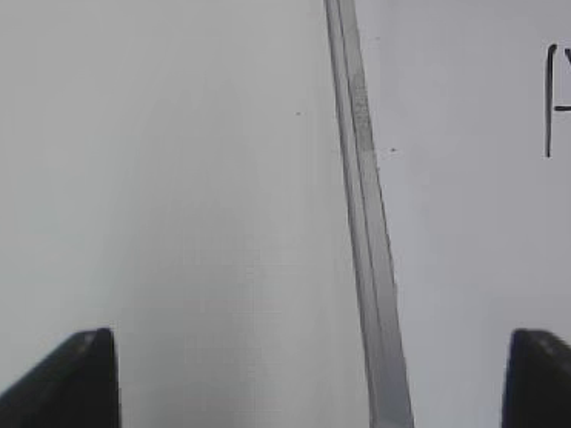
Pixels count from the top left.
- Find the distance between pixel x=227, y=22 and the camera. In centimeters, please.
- 50 centimeters
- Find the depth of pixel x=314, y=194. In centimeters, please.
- 43 centimeters
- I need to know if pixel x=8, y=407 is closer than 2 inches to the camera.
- no
